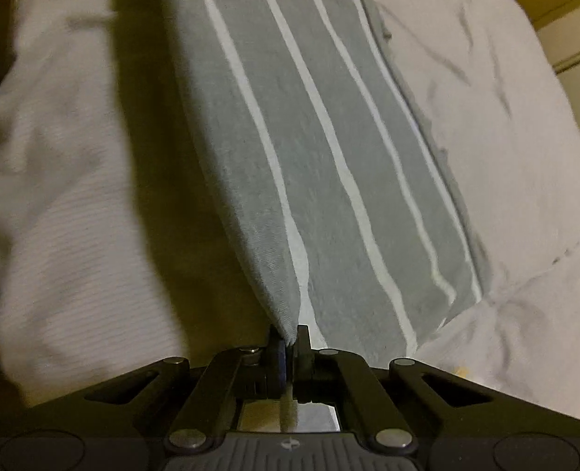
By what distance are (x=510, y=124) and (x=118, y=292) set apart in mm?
578

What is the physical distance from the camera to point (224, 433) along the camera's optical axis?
58mm

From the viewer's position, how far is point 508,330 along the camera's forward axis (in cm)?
33.4

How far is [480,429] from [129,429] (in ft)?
0.23

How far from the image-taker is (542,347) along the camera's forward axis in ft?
1.10

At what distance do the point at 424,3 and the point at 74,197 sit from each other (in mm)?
566

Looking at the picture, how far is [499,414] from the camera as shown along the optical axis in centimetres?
5.6

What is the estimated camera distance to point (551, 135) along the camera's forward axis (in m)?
0.57

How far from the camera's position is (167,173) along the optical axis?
0.19 metres

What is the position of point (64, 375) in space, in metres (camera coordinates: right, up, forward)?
(-0.118, -0.071, 0.144)

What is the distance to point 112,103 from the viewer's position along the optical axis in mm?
186

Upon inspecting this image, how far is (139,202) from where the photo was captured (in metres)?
0.18

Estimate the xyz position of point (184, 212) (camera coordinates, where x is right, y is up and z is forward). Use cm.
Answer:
(-5.9, 1.3, 19.1)

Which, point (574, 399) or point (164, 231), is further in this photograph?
point (574, 399)

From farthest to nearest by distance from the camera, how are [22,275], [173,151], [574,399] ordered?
1. [574,399]
2. [173,151]
3. [22,275]

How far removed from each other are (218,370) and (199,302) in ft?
0.34

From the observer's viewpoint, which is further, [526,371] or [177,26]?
[526,371]

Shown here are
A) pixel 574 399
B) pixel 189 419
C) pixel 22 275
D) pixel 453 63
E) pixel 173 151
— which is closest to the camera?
pixel 189 419

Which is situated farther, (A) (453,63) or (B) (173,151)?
(A) (453,63)

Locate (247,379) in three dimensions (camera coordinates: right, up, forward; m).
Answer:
(-0.011, -0.039, 0.089)

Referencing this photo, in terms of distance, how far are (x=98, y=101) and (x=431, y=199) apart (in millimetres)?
268

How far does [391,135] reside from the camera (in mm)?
279

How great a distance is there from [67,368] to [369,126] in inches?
10.26
